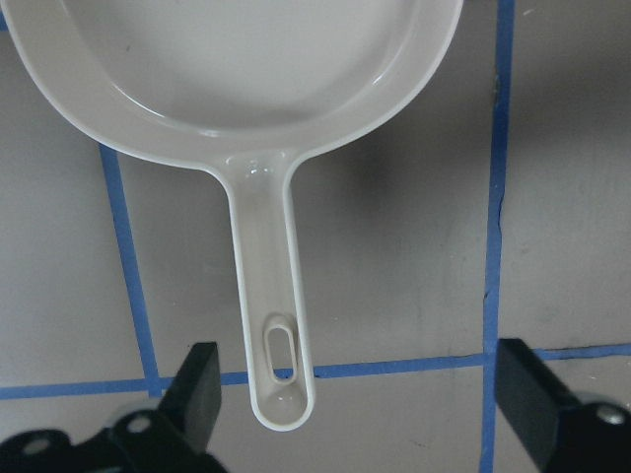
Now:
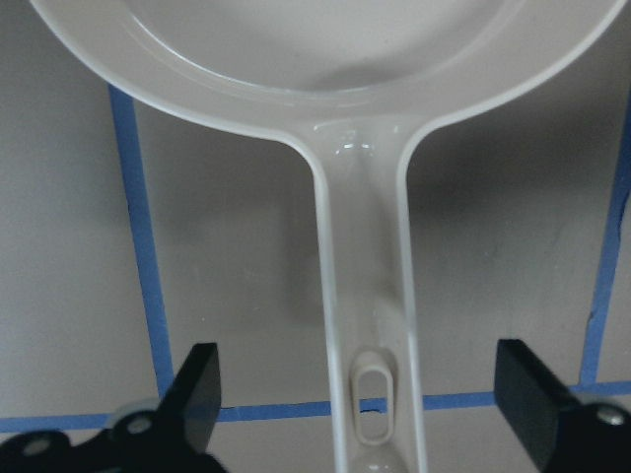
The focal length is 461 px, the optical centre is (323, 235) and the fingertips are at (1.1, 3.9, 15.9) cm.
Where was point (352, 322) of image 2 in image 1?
[263, 294]
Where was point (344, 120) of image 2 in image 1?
[249, 153]
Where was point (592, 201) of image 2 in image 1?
[473, 203]
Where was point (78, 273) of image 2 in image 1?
[77, 270]
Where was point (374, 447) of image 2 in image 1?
[284, 386]
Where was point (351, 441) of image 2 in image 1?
[264, 381]
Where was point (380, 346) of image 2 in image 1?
[284, 311]
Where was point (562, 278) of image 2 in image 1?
[457, 265]
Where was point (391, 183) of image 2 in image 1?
[280, 197]
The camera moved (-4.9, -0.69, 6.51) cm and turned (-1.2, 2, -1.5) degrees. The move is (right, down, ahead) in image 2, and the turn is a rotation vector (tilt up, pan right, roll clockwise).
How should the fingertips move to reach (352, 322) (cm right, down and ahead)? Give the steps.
Match in image 1: (263, 294)
Lens distortion: small
Without the rotation = (263, 294) rotated by (1.2, -2, 1.5) degrees = (245, 283)
Parallax in x = 245 - 352 = -107 px
Pixels from centre = 245 - 323 = -78 px
Depth = (focal length × move right - pixels from centre × move ahead) / parallax = (461 × (-4.9) - (-78) × 6.51) / (-107) = (-2258.9 - (-507.78)) / (-107) = -1751.12 / (-107) = 16.4 cm
Right of the camera = (x - centre x) × depth / focal length = (352 - 323) × 16.4 / 461 = 1.0 cm
Down from the camera = (y - centre y) × depth / focal length = (322 - 235) × 16.4 / 461 = 3.1 cm
From the fingertips = (right, down, depth) - fingertips = (1.0, 3.1, 16.4) - (1.1, 3.9, 15.9) = (-0.1, -0.8, 0.5) cm
Between the fingers? maybe
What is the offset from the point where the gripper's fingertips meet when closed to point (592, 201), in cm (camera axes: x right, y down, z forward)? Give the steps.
Match in image 1: (473, 203)
Lens distortion: small
Without the rotation = (473, 203) rotated by (1.2, -2, 1.5) degrees = (457, 197)
Parallax in x = 457 - 592 = -135 px
Pixels from centre = 457 - 323 = 134 px
Depth = (focal length × move right - pixels from centre × move ahead) / parallax = (461 × (-4.9) - 134 × 6.51) / (-135) = (-2258.9 - 872.34) / (-135) = -3131.24 / (-135) = 23.2 cm
Right of the camera = (x - centre x) × depth / focal length = (592 - 323) × 23.2 / 461 = 13.5 cm
Down from the camera = (y - centre y) × depth / focal length = (201 - 235) × 23.2 / 461 = -1.7 cm
From the fingertips = (right, down, depth) - fingertips = (13.5, -1.7, 23.2) - (1.1, 3.9, 15.9) = (12.4, -5.6, 7.3) cm
Between the fingers? no
